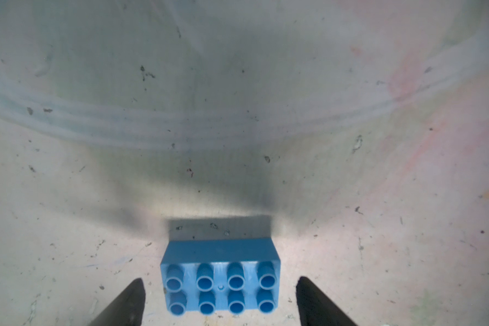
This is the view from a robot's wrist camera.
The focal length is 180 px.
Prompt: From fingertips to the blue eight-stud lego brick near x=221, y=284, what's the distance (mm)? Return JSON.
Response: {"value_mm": 9}

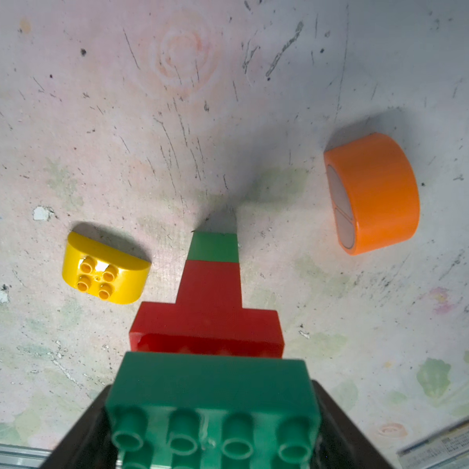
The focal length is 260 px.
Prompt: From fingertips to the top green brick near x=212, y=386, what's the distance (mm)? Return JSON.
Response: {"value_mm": 22}

